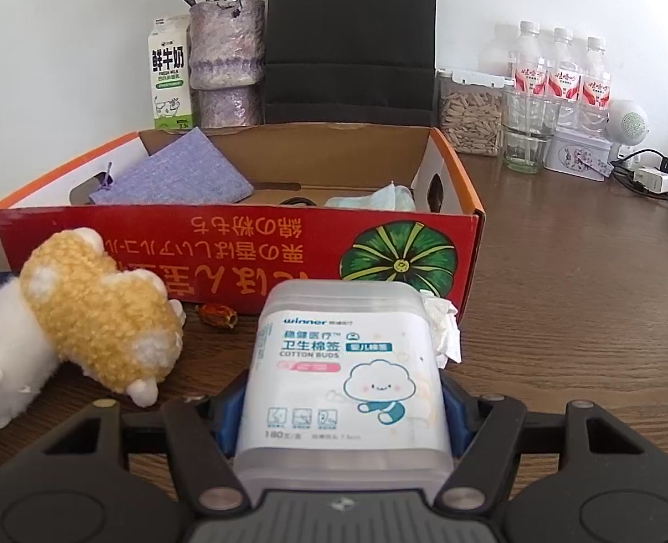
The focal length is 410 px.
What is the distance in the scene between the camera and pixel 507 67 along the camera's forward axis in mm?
598

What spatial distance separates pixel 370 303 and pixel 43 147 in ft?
3.61

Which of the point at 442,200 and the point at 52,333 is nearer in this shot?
the point at 52,333

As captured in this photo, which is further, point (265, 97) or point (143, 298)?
point (265, 97)

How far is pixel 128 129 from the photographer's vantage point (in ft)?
2.57

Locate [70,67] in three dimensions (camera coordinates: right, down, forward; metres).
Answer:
(-0.615, -0.477, 0.727)

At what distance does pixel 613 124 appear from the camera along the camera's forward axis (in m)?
0.55

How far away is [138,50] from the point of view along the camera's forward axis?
0.69 meters

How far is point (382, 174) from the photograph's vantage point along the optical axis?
0.41m

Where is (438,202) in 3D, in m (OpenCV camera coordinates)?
(0.077, -0.051, 0.296)

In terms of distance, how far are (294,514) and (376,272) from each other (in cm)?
16.5

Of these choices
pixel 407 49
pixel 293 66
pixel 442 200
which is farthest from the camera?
pixel 293 66

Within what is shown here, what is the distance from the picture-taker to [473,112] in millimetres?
554

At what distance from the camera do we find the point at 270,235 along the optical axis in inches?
8.12

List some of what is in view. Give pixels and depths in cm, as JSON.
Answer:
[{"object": "cotton bud box", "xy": [344, 368], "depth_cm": 11.4}, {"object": "red cardboard box", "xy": [233, 240], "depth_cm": 21.0}, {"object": "table", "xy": [593, 351], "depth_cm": 20.7}]

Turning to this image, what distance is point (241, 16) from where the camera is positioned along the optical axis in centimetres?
54.2

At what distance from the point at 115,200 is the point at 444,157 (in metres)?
0.28

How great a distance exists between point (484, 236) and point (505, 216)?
2.35 inches
